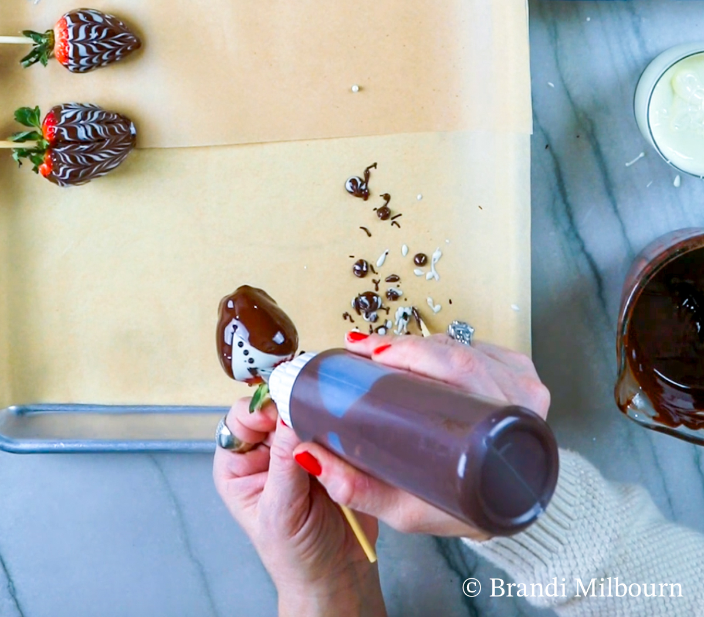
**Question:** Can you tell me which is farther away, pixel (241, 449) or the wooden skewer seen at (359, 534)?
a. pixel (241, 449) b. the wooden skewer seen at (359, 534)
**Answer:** a.

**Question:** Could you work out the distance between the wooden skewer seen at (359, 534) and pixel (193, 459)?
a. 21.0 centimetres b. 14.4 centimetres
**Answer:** a.

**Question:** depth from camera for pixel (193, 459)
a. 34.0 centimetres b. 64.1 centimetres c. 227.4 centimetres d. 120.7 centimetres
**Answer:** b.

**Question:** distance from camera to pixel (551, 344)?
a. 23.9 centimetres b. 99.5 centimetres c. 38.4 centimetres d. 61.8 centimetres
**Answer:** d.

